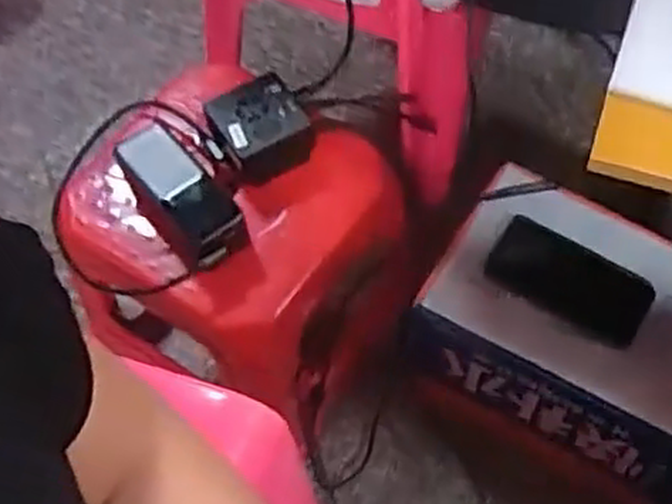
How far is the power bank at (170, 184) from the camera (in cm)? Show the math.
Edges: (128, 135), (224, 247)
Actual span ≈ 12.9 cm
Apparent span = √((224 - 128)² + (247 - 135)²) = 148 px
Focal length ≈ 880 px
Depth = focal length × actual span / apparent span = 880 × 12.9 / 148 = 76.7 cm
